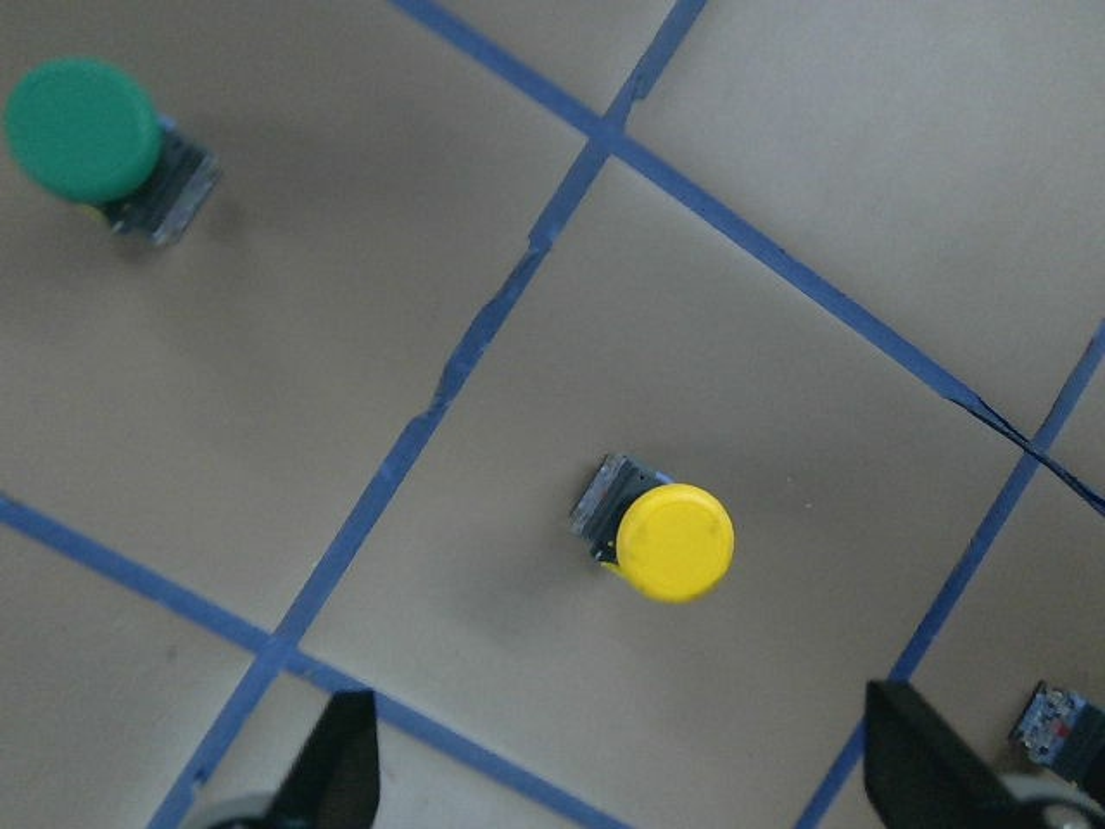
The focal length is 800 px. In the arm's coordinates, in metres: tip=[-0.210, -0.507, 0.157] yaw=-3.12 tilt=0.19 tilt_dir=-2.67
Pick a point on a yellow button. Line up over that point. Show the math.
Yellow button: at (677, 539)
Where the gripper would land: (519, 556)
Offset right in the image ~ 0.043 m
Offset up in the image ~ 0.016 m
Image right, in the arm's axes = (cos(yaw), sin(yaw)) = (cos(-3.12), sin(-3.12)) = (-1.000, -0.022)
Image up, in the arm's axes = (-sin(yaw), cos(yaw)) = (0.022, -1.000)
Move = offset right * image right + offset up * image up = 0.043 * (-1.000, -0.022) + 0.016 * (0.022, -1.000) = (-0.043, -0.017) m
New position = tip + move = (-0.210, -0.507) + (-0.043, -0.017) = (-0.253, -0.524) m
Distance to move = sqrt((-0.043)**2 + (-0.017)**2) = 0.046 m
Lined up before the move (within 0.02 m)? 0.046 >= 0.02, so no
